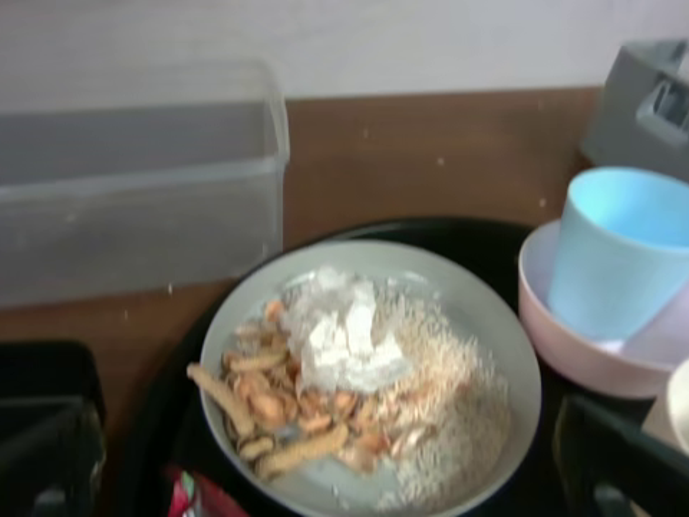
Input: What's the depth of the spot at (503,241) in this frame? Give it in centimetres.
Output: 35.7
Input: From this vantage point, how far off is the spot at (587,424)? Give it in centimetres.
Output: 8.5
Input: depth check: the spot at (277,151) vs the spot at (642,448), which is farther
Output: spot at (277,151)
Input: How far from the spot at (642,448) is the spot at (503,241)? Give it in centimetres.
Output: 29.8
